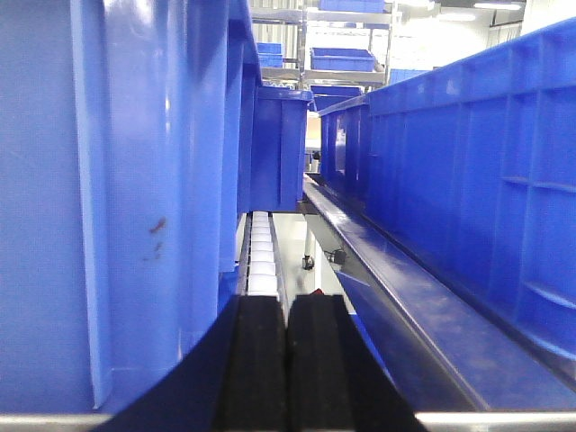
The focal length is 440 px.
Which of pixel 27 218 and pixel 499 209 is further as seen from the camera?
pixel 499 209

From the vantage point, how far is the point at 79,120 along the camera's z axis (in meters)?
0.156

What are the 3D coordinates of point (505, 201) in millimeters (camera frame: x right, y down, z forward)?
(139, 3, 275)

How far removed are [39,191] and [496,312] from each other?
0.259 metres

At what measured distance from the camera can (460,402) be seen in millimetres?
215

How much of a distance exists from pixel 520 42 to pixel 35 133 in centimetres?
25.8

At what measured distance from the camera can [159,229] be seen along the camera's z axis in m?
0.180

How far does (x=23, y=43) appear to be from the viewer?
0.152 meters

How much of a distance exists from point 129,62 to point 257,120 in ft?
1.530

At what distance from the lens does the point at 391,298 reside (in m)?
0.330

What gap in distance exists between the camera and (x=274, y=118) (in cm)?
62.4

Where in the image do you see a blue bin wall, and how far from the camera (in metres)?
(109, 199), 0.169 metres

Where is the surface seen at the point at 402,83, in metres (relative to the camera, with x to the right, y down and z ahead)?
(0.129, -0.118, 0.463)

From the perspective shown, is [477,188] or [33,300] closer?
[33,300]

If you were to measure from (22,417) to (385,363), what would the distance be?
20.4cm

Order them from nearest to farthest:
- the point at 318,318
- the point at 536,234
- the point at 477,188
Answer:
1. the point at 318,318
2. the point at 536,234
3. the point at 477,188

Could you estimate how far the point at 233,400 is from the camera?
0.071 meters

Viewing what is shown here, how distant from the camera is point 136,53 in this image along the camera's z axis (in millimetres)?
161
